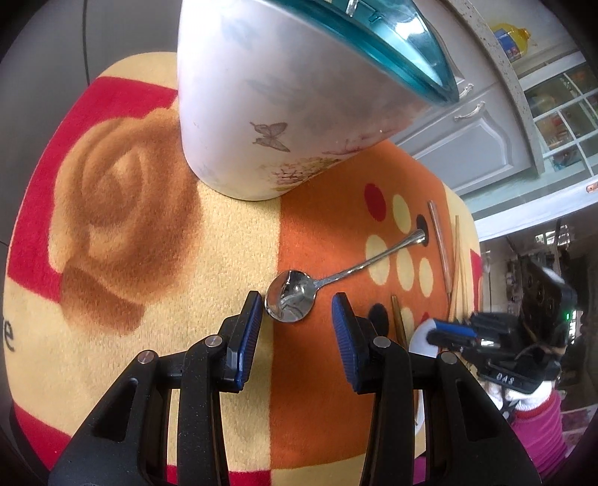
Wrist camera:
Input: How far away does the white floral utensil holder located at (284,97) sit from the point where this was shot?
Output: 0.053 m
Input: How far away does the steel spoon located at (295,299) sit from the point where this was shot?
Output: 0.131 m
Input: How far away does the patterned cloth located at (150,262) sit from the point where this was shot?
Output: 0.103 m
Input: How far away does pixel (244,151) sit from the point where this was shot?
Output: 0.083 m
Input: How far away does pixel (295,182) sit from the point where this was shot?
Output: 0.117 m
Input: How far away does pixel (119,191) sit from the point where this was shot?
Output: 0.099 m
